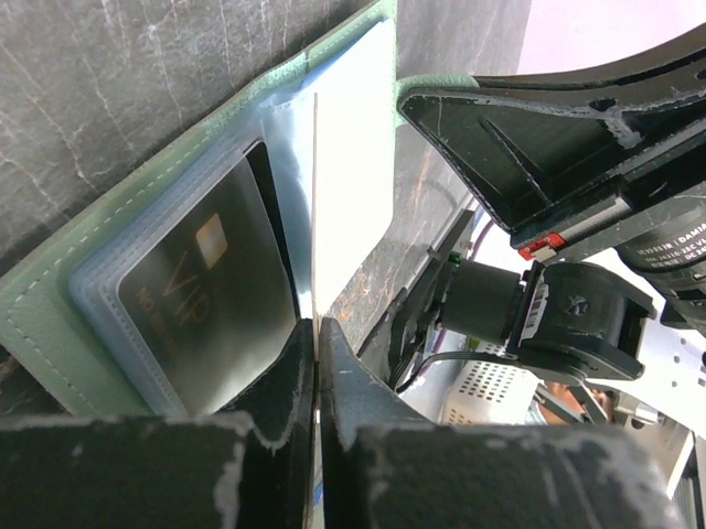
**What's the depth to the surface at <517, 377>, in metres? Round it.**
Around 0.73 metres

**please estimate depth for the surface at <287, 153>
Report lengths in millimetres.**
Around 128 millimetres

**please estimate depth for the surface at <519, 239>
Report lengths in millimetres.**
Around 223 millimetres

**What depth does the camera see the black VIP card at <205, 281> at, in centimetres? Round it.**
Around 11 centimetres

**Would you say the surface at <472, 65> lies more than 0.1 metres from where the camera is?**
Yes

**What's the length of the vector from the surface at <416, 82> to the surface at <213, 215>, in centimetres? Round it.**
Around 14 centimetres

